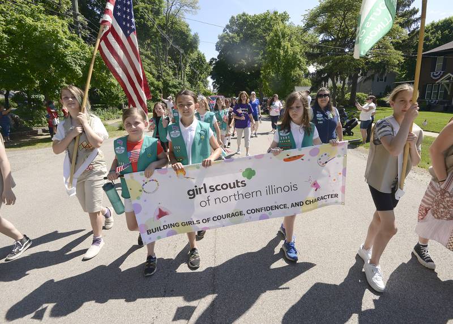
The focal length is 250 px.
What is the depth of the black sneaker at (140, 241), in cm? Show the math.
Edge pixels: (138, 234), (142, 246)
Real size across the view: about 18.4 cm
Size in the image = sqrt((142 - 138)^2 + (246 - 234)^2) = 13 px
Depth = focal length * real size / size in the image = 250 * 18.4 / 13 = 353.8 cm
